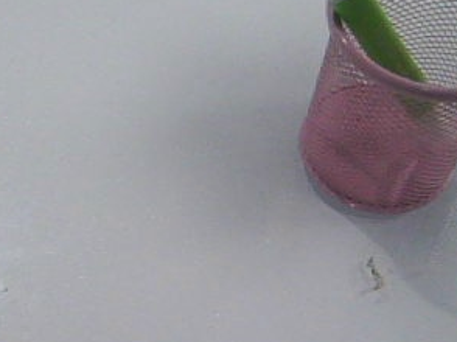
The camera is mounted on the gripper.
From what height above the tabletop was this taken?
The camera is at 33.1 centimeters.
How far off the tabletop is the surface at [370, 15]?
It's 10.4 centimeters up.
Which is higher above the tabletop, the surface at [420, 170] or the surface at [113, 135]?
The surface at [420, 170] is higher.
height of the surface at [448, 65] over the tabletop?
Its height is 4.8 centimeters.
